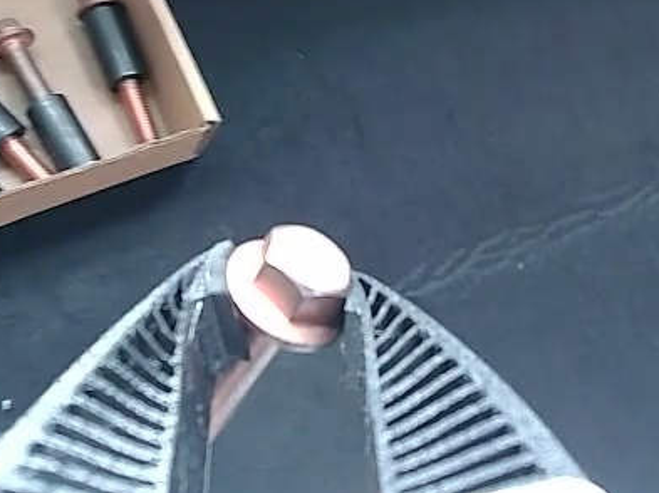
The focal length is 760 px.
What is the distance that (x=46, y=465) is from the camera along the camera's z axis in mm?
87

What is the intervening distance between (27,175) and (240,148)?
8.7 centimetres

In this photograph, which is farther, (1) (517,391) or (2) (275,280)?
(1) (517,391)

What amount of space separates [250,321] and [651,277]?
0.339m

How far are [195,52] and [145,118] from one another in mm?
46

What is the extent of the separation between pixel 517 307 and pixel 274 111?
0.488ft

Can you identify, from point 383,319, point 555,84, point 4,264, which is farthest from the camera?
point 555,84

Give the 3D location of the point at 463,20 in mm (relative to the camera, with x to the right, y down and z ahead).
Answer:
(72, -121, 401)

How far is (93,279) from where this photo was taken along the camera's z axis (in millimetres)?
293

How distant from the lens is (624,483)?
365 millimetres

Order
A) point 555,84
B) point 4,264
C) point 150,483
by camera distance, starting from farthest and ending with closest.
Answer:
point 555,84
point 4,264
point 150,483

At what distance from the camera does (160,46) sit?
0.296 metres

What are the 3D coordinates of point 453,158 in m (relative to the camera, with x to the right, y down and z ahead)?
(0.062, -0.044, 0.375)

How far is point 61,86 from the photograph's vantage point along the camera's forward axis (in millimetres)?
297

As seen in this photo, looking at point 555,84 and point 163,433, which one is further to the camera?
point 555,84

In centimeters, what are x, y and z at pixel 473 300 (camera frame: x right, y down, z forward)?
(6.8, 2.5, 35.9)

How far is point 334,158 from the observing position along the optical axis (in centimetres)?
34.8

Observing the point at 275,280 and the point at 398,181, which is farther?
the point at 398,181

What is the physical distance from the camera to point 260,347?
12.2cm

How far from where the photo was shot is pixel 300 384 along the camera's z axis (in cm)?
31.7

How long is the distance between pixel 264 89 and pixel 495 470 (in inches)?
10.83

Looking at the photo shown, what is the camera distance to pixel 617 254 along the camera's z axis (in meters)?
0.399

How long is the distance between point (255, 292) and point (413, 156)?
0.832 feet
